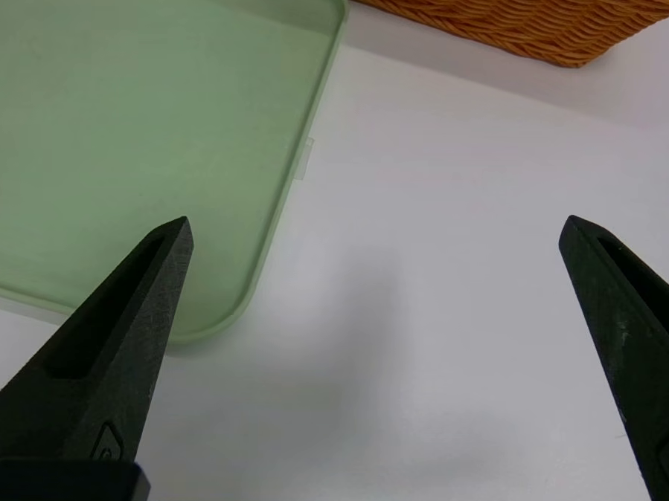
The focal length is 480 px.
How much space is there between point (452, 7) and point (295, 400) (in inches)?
10.92

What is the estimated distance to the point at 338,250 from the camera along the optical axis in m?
0.257

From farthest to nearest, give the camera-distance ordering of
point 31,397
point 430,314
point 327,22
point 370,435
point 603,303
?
1. point 327,22
2. point 430,314
3. point 370,435
4. point 603,303
5. point 31,397

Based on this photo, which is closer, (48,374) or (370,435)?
(48,374)

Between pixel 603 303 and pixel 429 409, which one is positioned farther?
pixel 429 409

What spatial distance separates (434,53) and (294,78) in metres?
0.105

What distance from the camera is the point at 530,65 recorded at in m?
0.346

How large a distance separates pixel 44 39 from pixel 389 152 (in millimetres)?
219

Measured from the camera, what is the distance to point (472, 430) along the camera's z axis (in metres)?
0.224

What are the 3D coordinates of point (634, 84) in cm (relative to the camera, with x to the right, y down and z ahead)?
(22.1, -12.2, 35.5)

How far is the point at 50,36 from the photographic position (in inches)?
11.47

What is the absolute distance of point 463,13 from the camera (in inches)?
13.09

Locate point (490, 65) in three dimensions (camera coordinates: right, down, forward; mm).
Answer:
(109, -130, 340)

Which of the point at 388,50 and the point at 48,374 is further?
the point at 388,50

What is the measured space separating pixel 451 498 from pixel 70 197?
233 mm

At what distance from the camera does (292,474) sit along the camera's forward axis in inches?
8.06

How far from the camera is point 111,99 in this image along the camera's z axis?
0.277 meters

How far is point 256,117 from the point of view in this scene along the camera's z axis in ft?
0.941

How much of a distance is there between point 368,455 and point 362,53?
252 mm

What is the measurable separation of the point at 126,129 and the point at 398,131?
0.159 meters

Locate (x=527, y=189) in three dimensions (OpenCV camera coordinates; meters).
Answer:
(0.118, -0.037, 0.294)

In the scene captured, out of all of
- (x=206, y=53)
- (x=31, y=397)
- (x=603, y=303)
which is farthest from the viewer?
(x=206, y=53)

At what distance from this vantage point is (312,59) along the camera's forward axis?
314 mm
